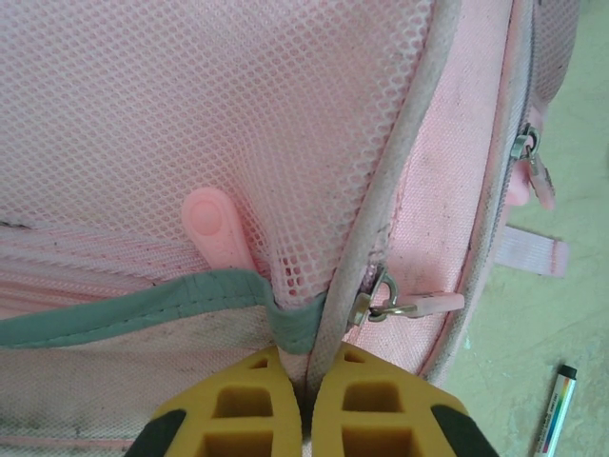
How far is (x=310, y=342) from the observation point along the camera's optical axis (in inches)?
2.82

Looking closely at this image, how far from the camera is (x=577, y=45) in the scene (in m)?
0.253

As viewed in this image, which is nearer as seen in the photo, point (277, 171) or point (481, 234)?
point (277, 171)

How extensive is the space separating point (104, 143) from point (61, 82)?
17mm

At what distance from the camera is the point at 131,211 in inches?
3.59

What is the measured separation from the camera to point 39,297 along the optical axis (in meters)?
0.090

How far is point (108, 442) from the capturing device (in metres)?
0.094

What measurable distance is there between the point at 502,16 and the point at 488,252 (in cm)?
6.8

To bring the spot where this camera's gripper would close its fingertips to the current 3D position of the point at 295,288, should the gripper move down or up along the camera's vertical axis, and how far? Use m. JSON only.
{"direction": "up", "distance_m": 0.022}

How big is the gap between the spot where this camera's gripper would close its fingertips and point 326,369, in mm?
19

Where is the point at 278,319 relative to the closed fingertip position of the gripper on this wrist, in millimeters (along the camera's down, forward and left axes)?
(-17, -23, 5)

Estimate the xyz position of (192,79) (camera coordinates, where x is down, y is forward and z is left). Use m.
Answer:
(-0.035, 0.089, 0.026)

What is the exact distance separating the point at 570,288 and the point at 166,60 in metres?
0.305

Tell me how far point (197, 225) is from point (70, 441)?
0.209 feet

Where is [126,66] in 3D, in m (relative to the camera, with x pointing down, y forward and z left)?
(-0.038, 0.088, 0.042)

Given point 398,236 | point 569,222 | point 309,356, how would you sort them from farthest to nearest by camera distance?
1. point 569,222
2. point 398,236
3. point 309,356

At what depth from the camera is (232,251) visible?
8.8cm

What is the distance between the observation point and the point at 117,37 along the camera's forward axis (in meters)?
0.087

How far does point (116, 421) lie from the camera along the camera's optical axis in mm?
93

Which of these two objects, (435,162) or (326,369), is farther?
(435,162)

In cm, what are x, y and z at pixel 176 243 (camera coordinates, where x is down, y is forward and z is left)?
(0.4, 9.3, 3.1)

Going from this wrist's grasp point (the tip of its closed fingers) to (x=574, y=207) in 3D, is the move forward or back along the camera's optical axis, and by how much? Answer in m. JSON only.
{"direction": "forward", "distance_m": 0.170}

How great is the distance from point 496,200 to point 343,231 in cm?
6.1

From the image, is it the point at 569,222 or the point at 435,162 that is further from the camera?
the point at 569,222

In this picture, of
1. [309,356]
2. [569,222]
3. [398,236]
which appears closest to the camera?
[309,356]

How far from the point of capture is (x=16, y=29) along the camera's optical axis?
0.086 m

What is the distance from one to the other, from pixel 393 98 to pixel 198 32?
50 millimetres
